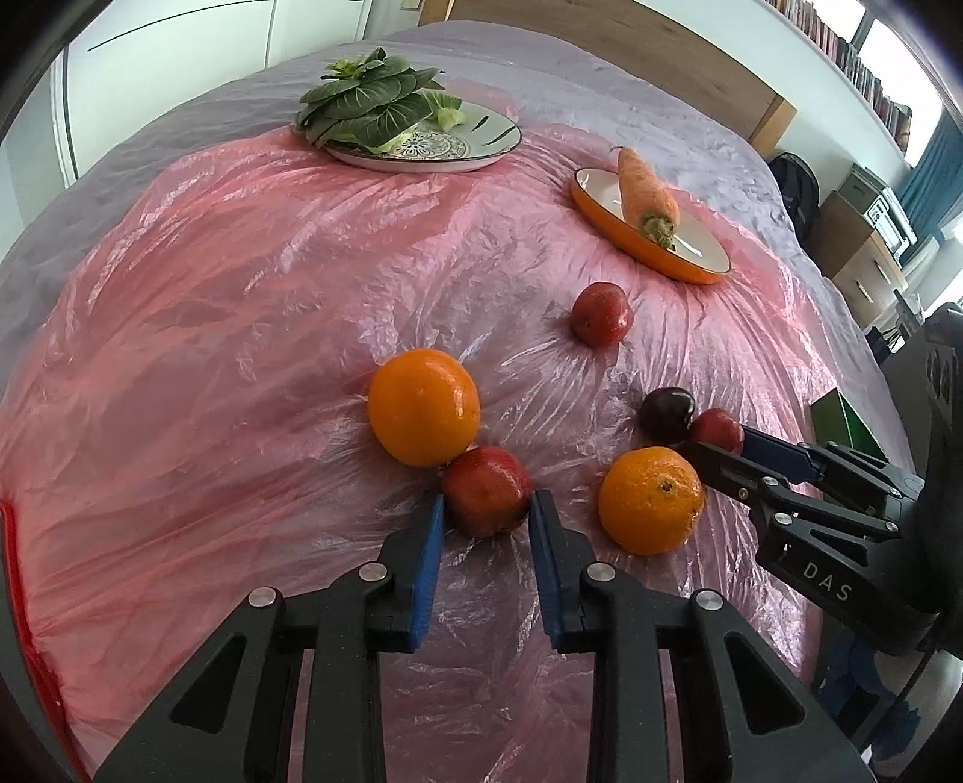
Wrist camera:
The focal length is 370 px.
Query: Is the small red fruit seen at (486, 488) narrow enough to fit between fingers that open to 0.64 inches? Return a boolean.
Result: False
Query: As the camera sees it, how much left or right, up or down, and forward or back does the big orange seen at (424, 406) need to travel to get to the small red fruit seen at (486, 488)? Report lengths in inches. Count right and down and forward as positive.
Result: (0.8, 1.0, -0.1)
